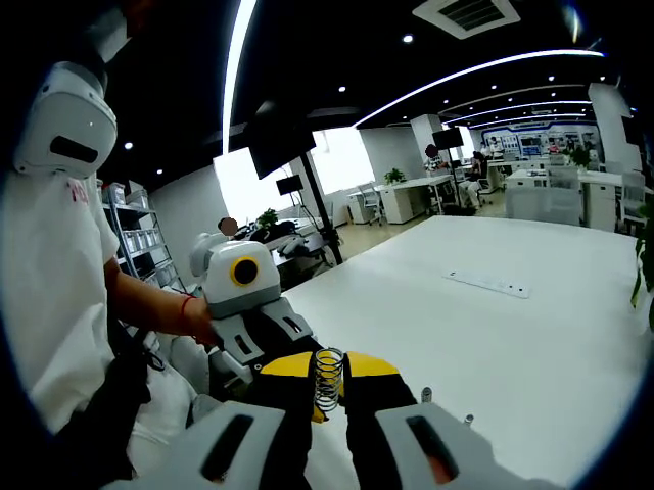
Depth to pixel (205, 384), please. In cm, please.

About 77 centimetres.

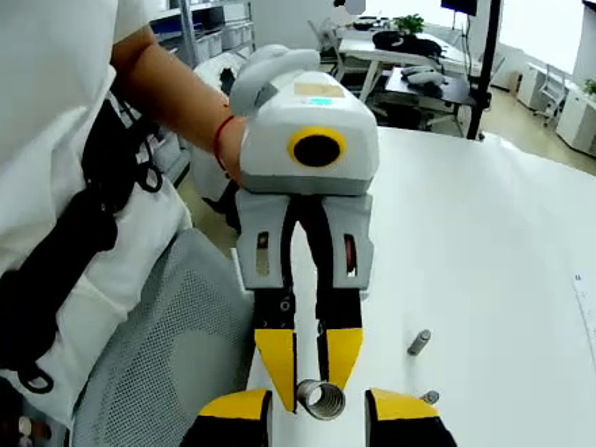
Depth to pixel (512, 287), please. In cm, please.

About 37 centimetres.

